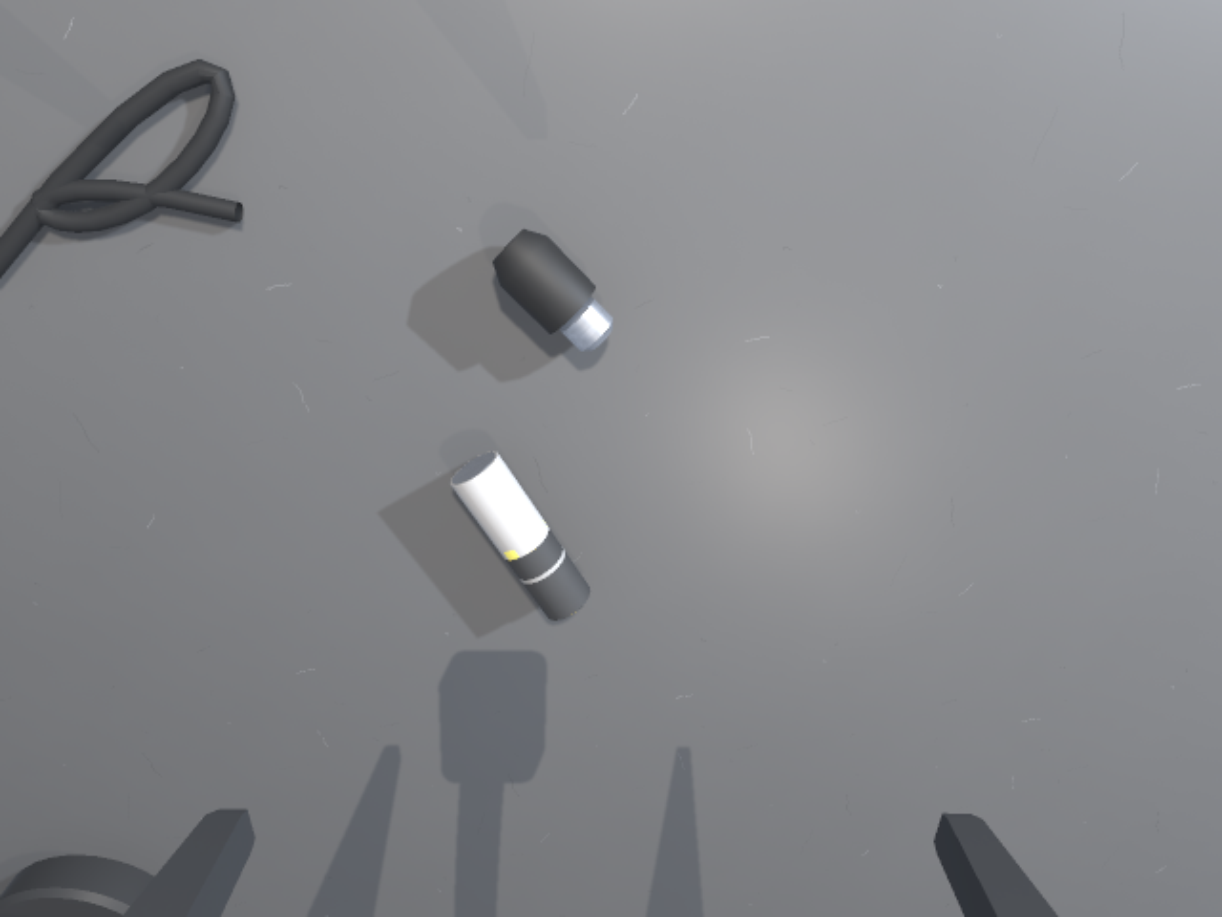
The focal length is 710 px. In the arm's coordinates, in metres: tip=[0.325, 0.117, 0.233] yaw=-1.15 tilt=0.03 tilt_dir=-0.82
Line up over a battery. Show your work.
Battery: pixel (520, 535)
Spot straight below the gripper: (589, 411)
Error right in the image: about -0.026 m
Error up in the image: about -0.041 m
Image right, in the arm's axes = (cos(yaw), sin(yaw)) = (cos(-1.15), sin(-1.15)) = (0.408, -0.913)
Image up, in the arm's axes = (-sin(yaw), cos(yaw)) = (0.913, 0.408)
Move = error right * image right + error up * image up = -0.026 * (0.408, -0.913) + (-0.041) * (0.913, 0.408) = (-0.048, 0.007) m
Goal = tip + move = (0.325, 0.117) + (-0.048, 0.007) = (0.277, 0.124) m
Length of the move = sqrt((-0.048)^2 + 0.007^2) = 0.049 m
Lined up to begin with (within 0.02 m)? 0.049 >= 0.02, so no
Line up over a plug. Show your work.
Plug: pixel (552, 289)
Spot straight below the gripper: (589, 411)
Error right in the image: about -0.012 m
Error up in the image: about 0.050 m
Image right, in the arm's axes = (cos(yaw), sin(yaw)) = (cos(-1.15), sin(-1.15)) = (0.408, -0.913)
Image up, in the arm's axes = (-sin(yaw), cos(yaw)) = (0.913, 0.408)
Move = error right * image right + error up * image up = -0.012 * (0.408, -0.913) + 0.050 * (0.913, 0.408) = (0.041, 0.031) m
Goal = tip + move = (0.325, 0.117) + (0.041, 0.031) = (0.366, 0.148) m
Length of the move = sqrt(0.041^2 + 0.031^2) = 0.051 m
Lined up to begin with (within 0.02 m)? 0.051 >= 0.02, so no
